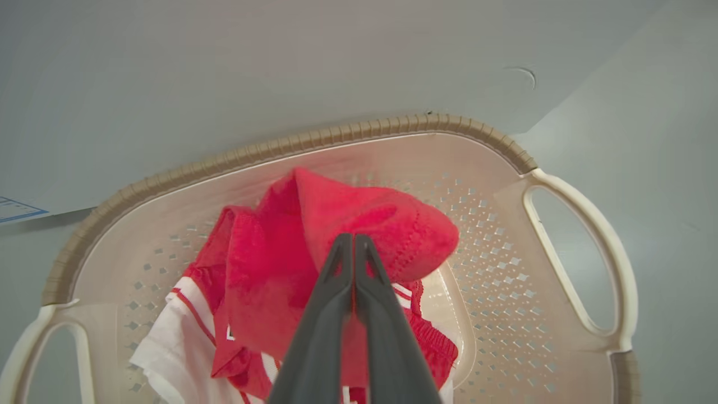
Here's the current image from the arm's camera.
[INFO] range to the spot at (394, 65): 18.7 cm
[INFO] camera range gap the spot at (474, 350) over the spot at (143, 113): 4.2 cm
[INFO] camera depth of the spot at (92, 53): 12.3 cm
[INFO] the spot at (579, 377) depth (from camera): 13.5 cm
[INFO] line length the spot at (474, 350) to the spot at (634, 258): 28.7 cm
